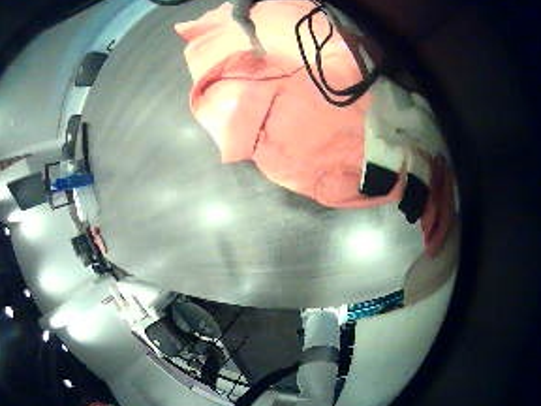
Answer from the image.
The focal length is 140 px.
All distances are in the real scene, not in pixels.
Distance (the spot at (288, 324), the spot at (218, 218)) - 162.9 centimetres
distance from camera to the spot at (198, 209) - 25.2 centimetres
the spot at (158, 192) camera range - 26.3 centimetres
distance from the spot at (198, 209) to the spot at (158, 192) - 12.6 centimetres
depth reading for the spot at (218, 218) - 24.9 centimetres
